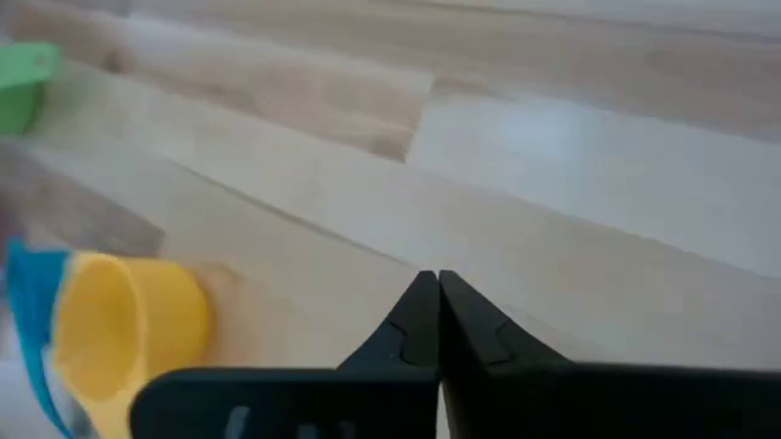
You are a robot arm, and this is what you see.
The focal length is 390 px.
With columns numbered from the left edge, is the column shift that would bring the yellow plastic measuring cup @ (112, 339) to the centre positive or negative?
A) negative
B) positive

B

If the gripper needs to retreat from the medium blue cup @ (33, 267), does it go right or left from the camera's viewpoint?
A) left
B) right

B

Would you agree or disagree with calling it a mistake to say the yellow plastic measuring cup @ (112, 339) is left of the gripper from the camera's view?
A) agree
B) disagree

B

